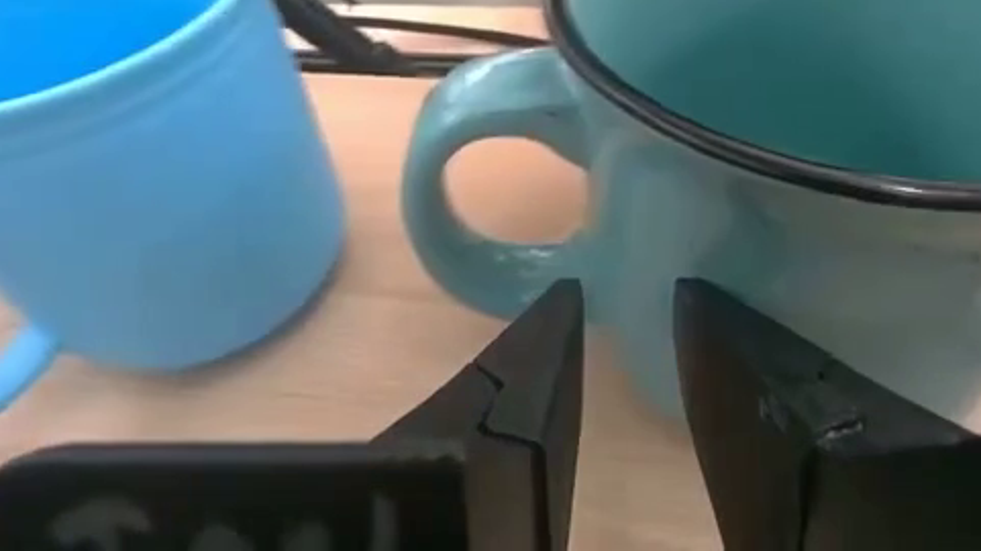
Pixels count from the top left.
### If I put my fingers on the right side of the handle at <506, 98>, from the camera's view, are they between the handle at <506, 98> and the blue mug at <125, 190>?
no

### To drag the blue mug at <125, 190> away from the handle at <506, 98>, should I pull it rightward in the picture?
no

